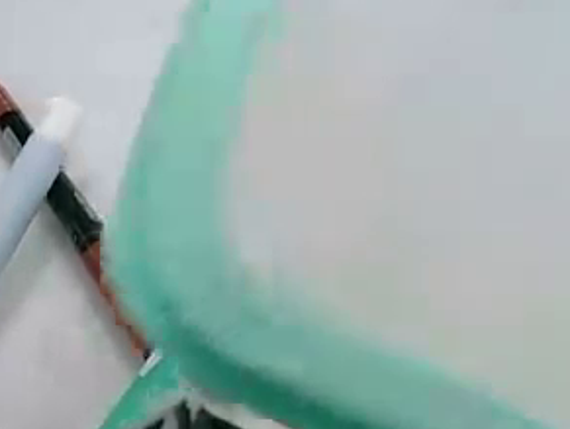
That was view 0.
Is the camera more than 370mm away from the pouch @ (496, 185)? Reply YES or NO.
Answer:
NO
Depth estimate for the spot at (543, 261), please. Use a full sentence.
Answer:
Measured from the camera, the spot at (543, 261) is 206mm away.
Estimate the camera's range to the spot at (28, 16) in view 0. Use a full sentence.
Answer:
The spot at (28, 16) in view 0 sits 286mm from the camera.
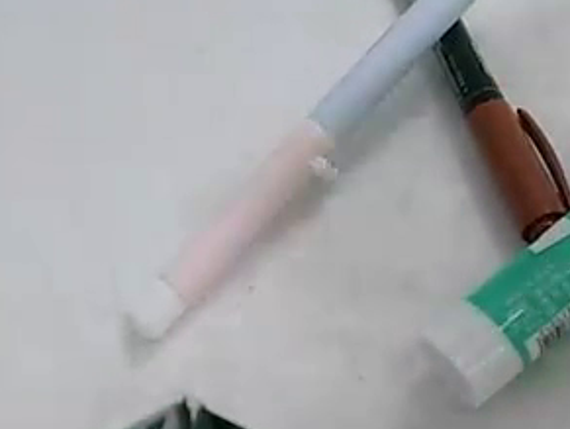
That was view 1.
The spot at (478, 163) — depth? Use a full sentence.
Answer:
The z-distance from the camera to the spot at (478, 163) is 219mm.
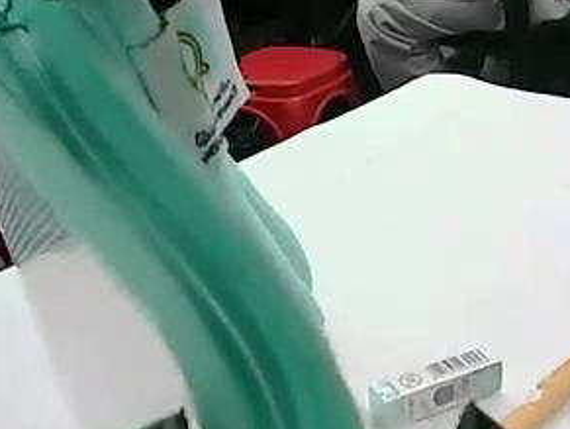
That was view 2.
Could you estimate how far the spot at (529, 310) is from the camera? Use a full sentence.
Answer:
From the viewpoint of this photo, the spot at (529, 310) is 513mm away.
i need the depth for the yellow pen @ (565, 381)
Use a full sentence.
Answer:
The yellow pen @ (565, 381) sits 440mm from the camera.
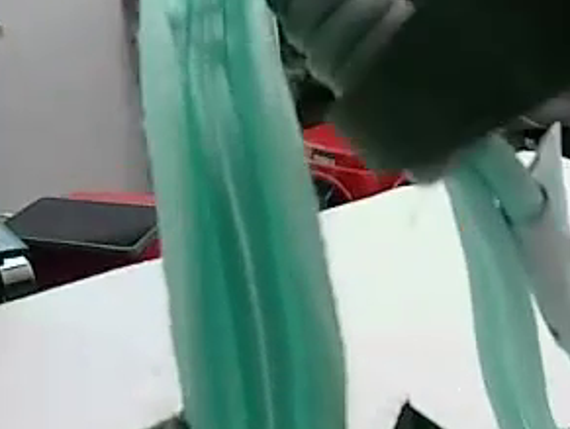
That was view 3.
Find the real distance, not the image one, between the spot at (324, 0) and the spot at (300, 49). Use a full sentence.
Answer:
The spot at (324, 0) and the spot at (300, 49) are 8mm apart.
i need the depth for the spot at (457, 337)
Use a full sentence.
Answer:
Relative to the camera, the spot at (457, 337) sits at a depth of 539mm.
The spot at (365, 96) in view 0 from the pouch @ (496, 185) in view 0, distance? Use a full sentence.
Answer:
The pouch @ (496, 185) in view 0 lies at a distance from the spot at (365, 96) in view 0 of about 42mm.
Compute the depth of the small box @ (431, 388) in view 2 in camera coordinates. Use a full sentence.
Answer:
The small box @ (431, 388) in view 2 appears at a camera distance of 436mm.
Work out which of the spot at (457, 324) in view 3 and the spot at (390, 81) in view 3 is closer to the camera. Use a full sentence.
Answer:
The spot at (457, 324) in view 3 and the spot at (390, 81) in view 3 differ in depth, and the closer of them is the spot at (390, 81) in view 3.
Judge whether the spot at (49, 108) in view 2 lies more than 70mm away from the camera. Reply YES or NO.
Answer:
YES
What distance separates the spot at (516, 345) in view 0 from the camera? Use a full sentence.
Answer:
From the lens, the spot at (516, 345) in view 0 is about 196mm away.
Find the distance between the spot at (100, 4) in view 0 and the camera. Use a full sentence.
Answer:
From where the picture was taken, the spot at (100, 4) in view 0 is about 281mm away.
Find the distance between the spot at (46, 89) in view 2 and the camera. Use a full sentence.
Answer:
Looking through the camera, the spot at (46, 89) in view 2 is about 137mm away.
